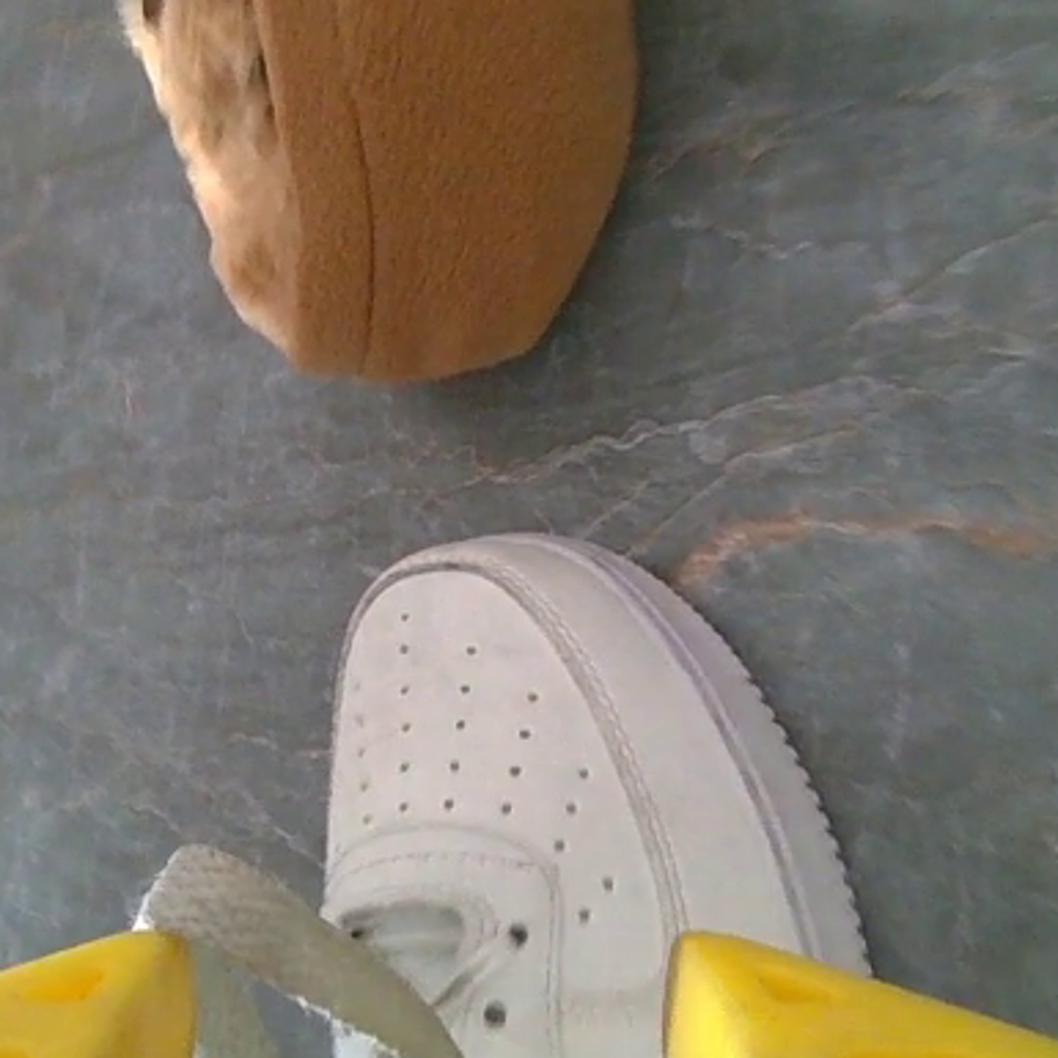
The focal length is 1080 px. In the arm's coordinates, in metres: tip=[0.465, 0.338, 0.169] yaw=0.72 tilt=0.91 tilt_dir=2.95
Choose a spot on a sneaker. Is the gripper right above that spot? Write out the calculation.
Sneaker: at (572, 787)
Spot straight below the gripper: (898, 891)
Offset right in the image ~ -0.039 m
Offset up in the image ~ 0.019 m
Image right, in the arm's axes = (cos(yaw), sin(yaw)) = (cos(0.72), sin(0.72)) = (0.752, 0.659)
Image up, in the arm's axes = (-sin(yaw), cos(yaw)) = (-0.659, 0.752)
Move = offset right * image right + offset up * image up = -0.039 * (0.752, 0.659) + 0.019 * (-0.659, 0.752) = (-0.042, -0.011) m
Goal = tip + move = (0.465, 0.338) + (-0.042, -0.011) = (0.423, 0.327) m
Length of the move = sqrt((-0.042)**2 + (-0.011)**2) = 0.043 m
Lined up (within 0.02 m)? 0.043 >= 0.02, so no
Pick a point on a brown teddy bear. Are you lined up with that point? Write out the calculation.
Brown teddy bear: at (397, 105)
Spot straight below the gripper: (898, 891)
Offset right in the image ~ -0.056 m
Offset up in the image ~ 0.149 m
Image right, in the arm's axes = (cos(yaw), sin(yaw)) = (cos(0.72), sin(0.72)) = (0.752, 0.659)
Image up, in the arm's axes = (-sin(yaw), cos(yaw)) = (-0.659, 0.752)
Move = offset right * image right + offset up * image up = -0.056 * (0.752, 0.659) + 0.149 * (-0.659, 0.752) = (-0.140, 0.075) m
Goal = tip + move = (0.465, 0.338) + (-0.140, 0.075) = (0.325, 0.413) m
Length of the move = sqrt((-0.140)**2 + 0.075**2) = 0.159 m
Lined up (within 0.02 m)? 0.159 >= 0.02, so no
